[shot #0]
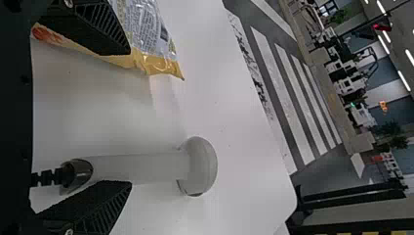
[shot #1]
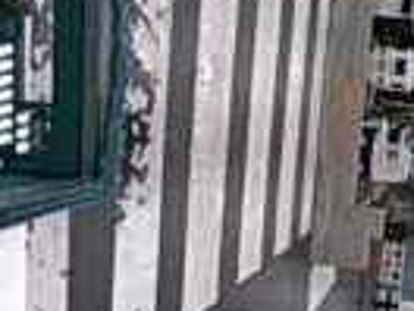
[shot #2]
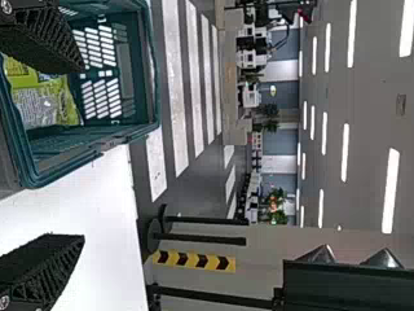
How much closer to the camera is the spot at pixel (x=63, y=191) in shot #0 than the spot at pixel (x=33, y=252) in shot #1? 184.2 centimeters
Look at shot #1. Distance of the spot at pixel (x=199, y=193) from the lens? 335.6 centimeters
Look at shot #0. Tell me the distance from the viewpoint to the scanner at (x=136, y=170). 20.8 centimeters
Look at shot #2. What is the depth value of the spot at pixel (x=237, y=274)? 254.5 centimeters
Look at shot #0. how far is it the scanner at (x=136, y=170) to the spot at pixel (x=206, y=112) 20.0 centimeters
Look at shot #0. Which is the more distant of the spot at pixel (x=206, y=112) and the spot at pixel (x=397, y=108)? The spot at pixel (x=397, y=108)
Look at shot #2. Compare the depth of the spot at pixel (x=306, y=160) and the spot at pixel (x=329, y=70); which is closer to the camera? The spot at pixel (x=329, y=70)
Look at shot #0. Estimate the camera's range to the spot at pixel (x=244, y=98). 52.4 centimeters
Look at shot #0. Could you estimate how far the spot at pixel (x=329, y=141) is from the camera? 442.2 centimeters
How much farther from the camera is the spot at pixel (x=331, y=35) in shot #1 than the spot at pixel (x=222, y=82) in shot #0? 601.3 centimeters
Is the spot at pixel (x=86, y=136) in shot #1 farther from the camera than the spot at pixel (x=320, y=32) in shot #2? No
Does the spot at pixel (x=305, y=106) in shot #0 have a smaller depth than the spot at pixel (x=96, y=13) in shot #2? No
